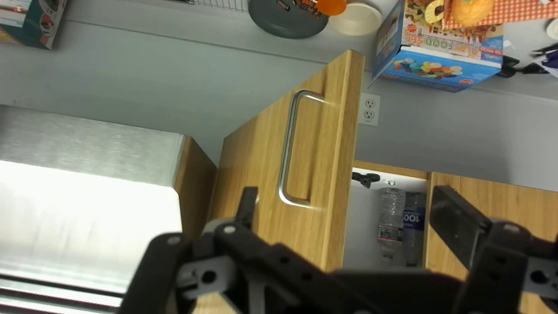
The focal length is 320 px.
What distance separates the cupboard door at (267, 179) from the camera, in m?
=> 0.404 metres
What distance separates the boxy housing at (91, 150) from the camera, in m?
=> 0.425 metres
What distance separates the spot at (285, 212) from the camera, in m?
=> 0.331 metres
What distance separates the spot at (190, 200) from the camera, in m?
=> 0.506 metres
What distance separates the spot at (377, 182) from the camera, in m?
=> 0.831 metres
